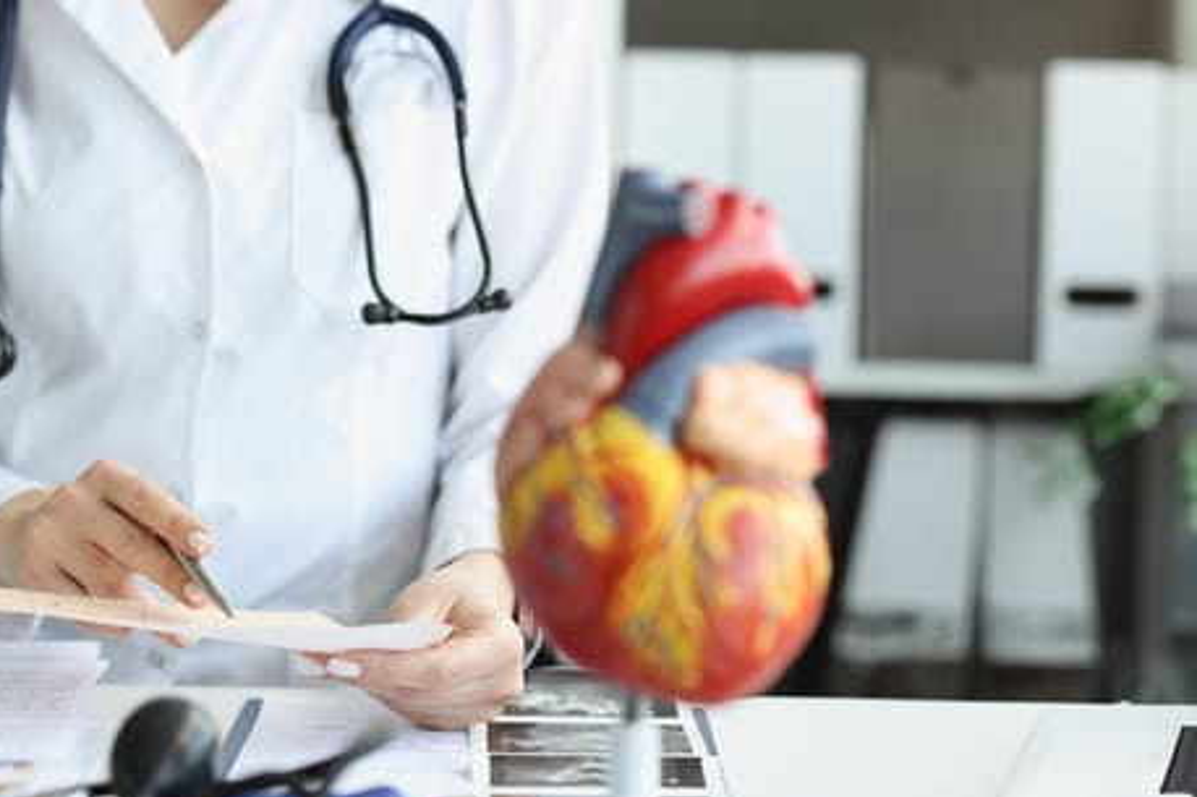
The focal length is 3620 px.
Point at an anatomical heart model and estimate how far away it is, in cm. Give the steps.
Pixel: (678, 455)
Edges: (662, 691), (693, 184)
Span in the image = √((693 − 662)² + (691 − 184)²) = 508 px
Actual span ≈ 15.9 cm
Depth = focal length × actual span ÷ span in the image = 3620 × 15.9 ÷ 508 = 113.3 cm
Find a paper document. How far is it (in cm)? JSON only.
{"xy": [98, 607], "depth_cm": 138.4}
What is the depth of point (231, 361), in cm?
164.3
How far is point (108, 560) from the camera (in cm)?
145.9
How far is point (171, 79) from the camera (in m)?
1.641
